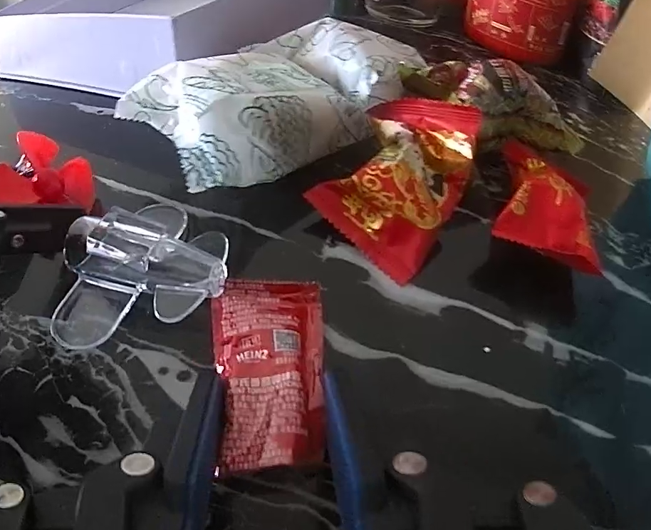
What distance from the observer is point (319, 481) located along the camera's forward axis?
113 mm

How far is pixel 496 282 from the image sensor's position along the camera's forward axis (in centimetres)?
16.7

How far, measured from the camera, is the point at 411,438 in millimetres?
124

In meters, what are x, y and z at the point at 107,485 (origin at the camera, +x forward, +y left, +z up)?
(0.064, 0.038, -0.040)

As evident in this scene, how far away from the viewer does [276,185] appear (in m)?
0.193

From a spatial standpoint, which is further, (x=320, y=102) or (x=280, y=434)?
(x=320, y=102)

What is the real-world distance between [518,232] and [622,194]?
12.4 cm

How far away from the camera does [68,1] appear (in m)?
0.309

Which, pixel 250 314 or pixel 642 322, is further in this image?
pixel 642 322

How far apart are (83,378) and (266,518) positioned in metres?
0.074

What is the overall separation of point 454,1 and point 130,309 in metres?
0.410

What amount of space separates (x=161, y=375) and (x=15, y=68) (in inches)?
12.02

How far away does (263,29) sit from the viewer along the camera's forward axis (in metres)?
0.275

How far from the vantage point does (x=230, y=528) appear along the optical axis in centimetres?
10.1

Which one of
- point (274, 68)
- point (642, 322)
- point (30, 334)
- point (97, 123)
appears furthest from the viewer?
point (97, 123)

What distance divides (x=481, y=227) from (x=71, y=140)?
0.724ft

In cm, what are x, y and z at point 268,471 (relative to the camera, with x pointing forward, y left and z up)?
(11.3, 1.5, -5.8)

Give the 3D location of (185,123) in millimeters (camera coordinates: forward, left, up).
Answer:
(162, 55, 56)

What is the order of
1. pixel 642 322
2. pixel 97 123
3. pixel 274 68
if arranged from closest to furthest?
1. pixel 642 322
2. pixel 274 68
3. pixel 97 123

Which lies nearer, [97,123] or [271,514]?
[271,514]

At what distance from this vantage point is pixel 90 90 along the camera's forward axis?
0.249 meters

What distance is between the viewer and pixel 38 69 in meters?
0.253

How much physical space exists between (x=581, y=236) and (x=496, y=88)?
78 mm
